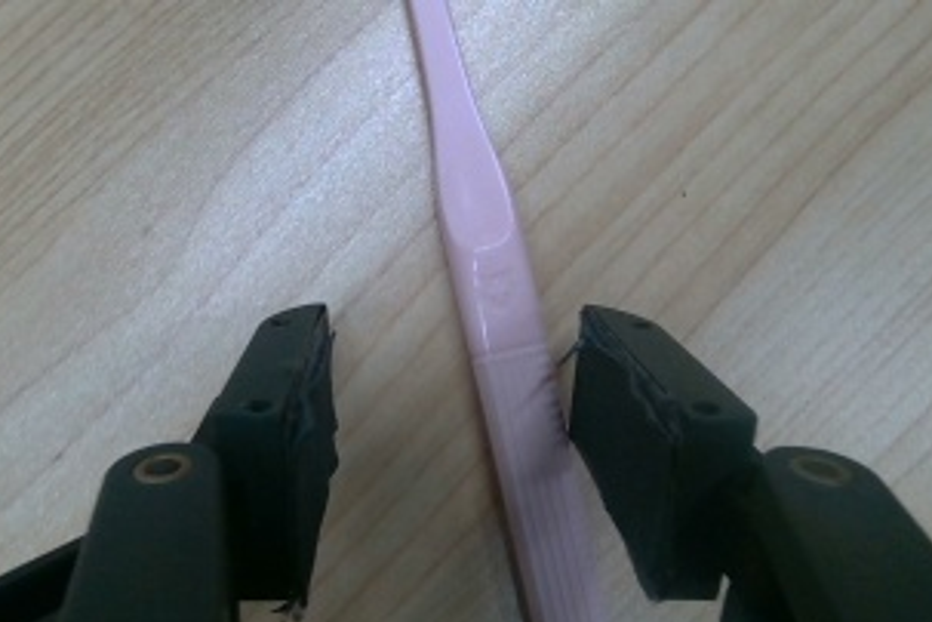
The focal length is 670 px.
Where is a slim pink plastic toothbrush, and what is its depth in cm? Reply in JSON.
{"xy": [496, 287], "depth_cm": 11.4}
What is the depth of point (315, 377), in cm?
8.7
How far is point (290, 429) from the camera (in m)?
0.075
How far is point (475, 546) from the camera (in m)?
0.116
